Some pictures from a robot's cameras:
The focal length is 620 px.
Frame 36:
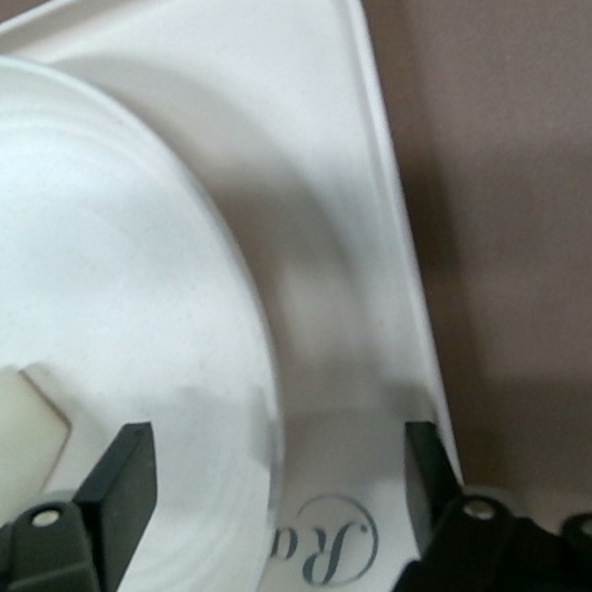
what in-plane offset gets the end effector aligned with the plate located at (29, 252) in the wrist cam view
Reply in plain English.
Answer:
To point right at the plate located at (29, 252), I need to shift 3.2in left and 1.8in up.
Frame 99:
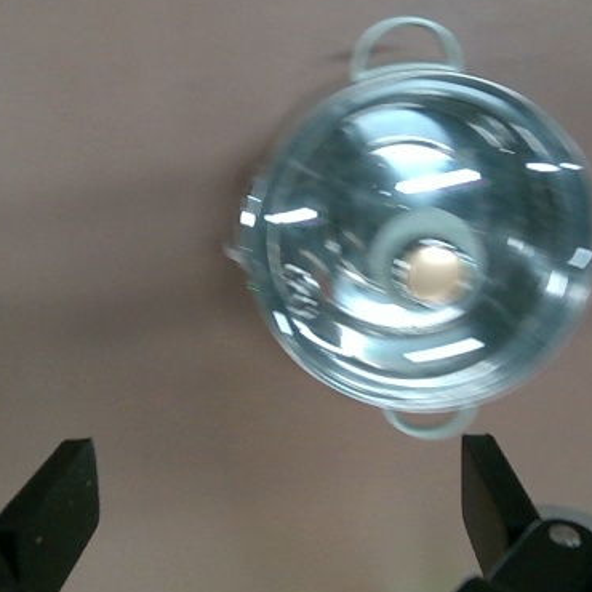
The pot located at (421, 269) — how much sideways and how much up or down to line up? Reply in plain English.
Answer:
The alignment correction needed for the pot located at (421, 269) in the gripper's frame is 3.0in right and 0.2in up.
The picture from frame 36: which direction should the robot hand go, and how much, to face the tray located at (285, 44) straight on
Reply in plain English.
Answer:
Aligning the claw with the tray located at (285, 44) in the tool frame takes 0.1in right and 4.2in up.
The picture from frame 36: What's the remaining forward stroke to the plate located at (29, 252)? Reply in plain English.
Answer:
The fingertips would draw level with the plate located at (29, 252) after a forward move of 1.5in.
